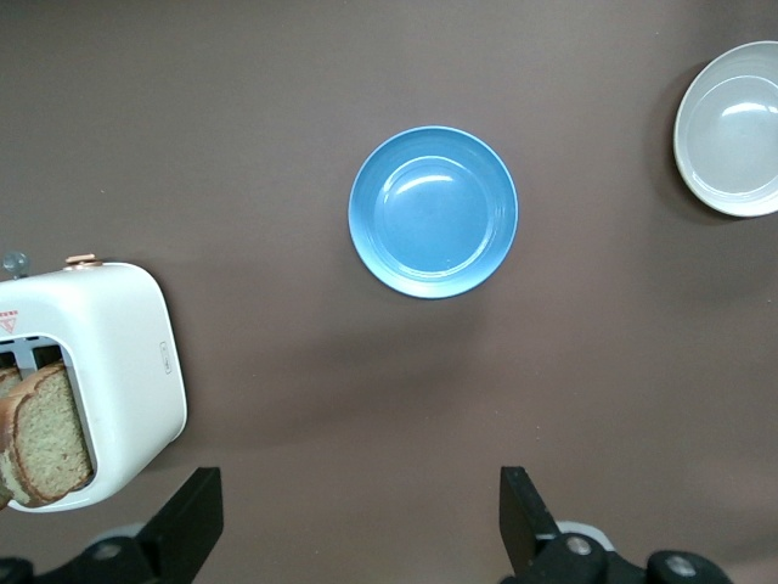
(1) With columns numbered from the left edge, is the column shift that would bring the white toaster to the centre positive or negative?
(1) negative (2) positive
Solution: 2
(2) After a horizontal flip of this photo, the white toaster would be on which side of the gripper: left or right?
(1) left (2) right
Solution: 2
